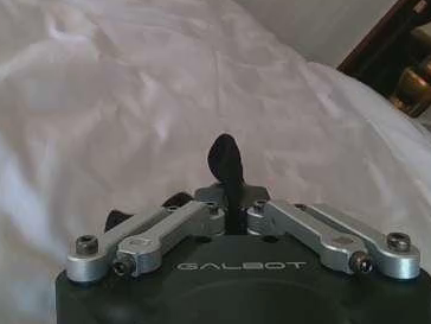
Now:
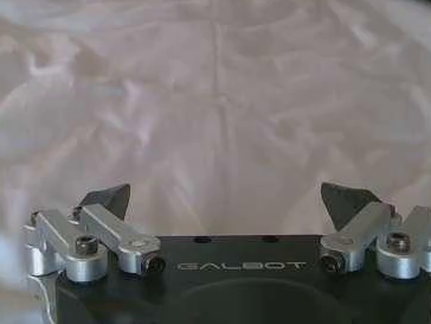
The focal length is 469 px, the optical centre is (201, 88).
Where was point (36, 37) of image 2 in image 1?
[50, 2]
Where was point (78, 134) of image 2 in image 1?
[101, 109]
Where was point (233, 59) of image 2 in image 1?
[232, 87]
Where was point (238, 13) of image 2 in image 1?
[230, 47]
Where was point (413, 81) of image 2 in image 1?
[371, 158]
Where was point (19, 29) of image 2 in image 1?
out of view
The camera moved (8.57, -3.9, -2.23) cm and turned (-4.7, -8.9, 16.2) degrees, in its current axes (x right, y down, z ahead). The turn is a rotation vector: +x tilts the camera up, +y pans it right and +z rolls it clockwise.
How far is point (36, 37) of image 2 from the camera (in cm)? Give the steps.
In image 1: (50, 2)
Lens distortion: small
Corrected for the turn = (50, 2) rotated by (4.7, 8.9, -16.2) degrees = (102, 1)
Shift in x = 102 - 36 = 66 px
Pixels from centre = 102 - 201 = -99 px
Depth = (focal length × move right - pixels from centre × move ahead) / shift = (469 × 8.57 - (-99) × (-2.23)) / 66 = (4019.33 - 220.77) / 66 = 3798.56 / 66 = 57.6 cm
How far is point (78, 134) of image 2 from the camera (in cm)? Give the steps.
In image 1: (101, 109)
Lens distortion: small
Corrected for the turn = (101, 109) rotated by (4.7, 8.9, -16.2) degrees = (179, 87)
Shift in x = 179 - 78 = 101 px
Pixels from centre = 179 - 201 = -22 px
Depth = (focal length × move right - pixels from centre × move ahead) / shift = (469 × 8.57 - (-22) × (-2.23)) / 101 = (4019.33 - 49.06) / 101 = 3970.27 / 101 = 39.3 cm
